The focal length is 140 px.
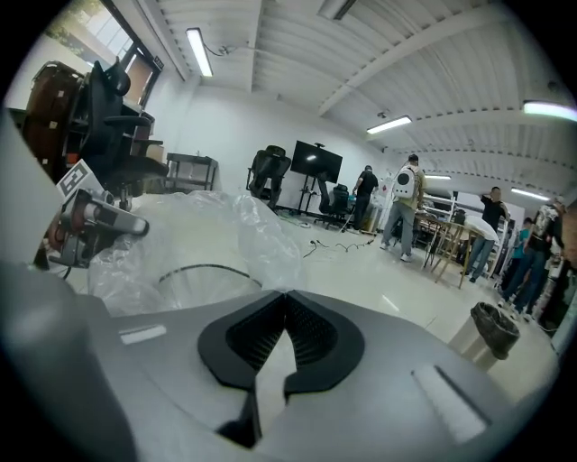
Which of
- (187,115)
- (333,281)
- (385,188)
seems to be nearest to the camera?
(333,281)

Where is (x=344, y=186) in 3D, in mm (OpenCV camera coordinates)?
(1566, -1114, 3533)

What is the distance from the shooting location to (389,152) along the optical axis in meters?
3.681

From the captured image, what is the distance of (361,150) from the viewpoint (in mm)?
3535

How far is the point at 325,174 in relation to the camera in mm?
2767

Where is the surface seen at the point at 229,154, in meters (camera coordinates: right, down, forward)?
(-1.367, -1.669, 2.812)

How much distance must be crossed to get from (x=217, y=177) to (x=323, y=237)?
8.894ft

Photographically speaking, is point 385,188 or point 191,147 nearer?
point 191,147

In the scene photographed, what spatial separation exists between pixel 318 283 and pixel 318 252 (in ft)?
1.700

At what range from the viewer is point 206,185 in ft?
8.103

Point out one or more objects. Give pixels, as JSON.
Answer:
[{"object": "bag", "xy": [212, 229]}]

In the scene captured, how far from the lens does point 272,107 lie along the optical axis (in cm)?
274.0

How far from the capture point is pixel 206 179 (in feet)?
7.946

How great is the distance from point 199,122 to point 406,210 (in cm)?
449.2

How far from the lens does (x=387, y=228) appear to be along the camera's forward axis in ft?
6.387

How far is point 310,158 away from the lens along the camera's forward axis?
9.417 feet

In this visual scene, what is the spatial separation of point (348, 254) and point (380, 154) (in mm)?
4289

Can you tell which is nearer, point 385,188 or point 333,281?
point 333,281
